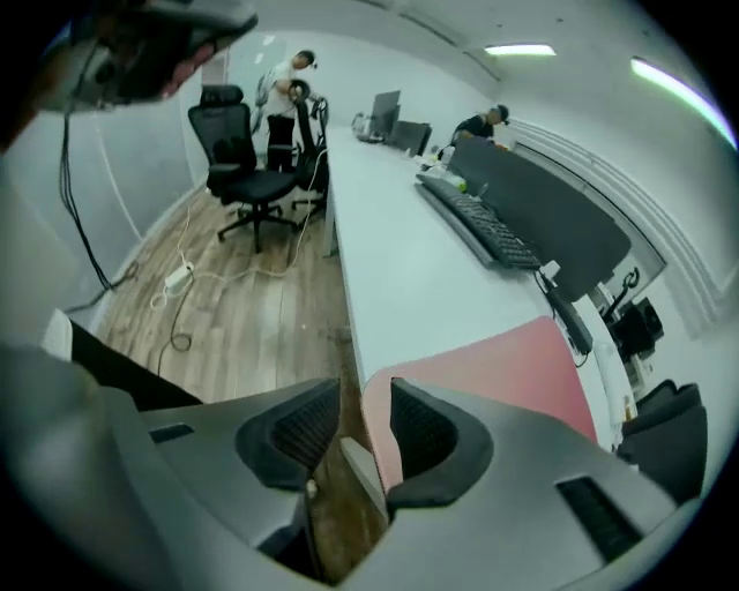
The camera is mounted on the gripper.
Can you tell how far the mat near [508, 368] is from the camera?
approx. 0.166 m
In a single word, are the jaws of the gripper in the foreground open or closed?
Open
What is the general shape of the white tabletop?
Long and rectangular
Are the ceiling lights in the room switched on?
Yes, they are lit.
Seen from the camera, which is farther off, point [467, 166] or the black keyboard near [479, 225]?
point [467, 166]
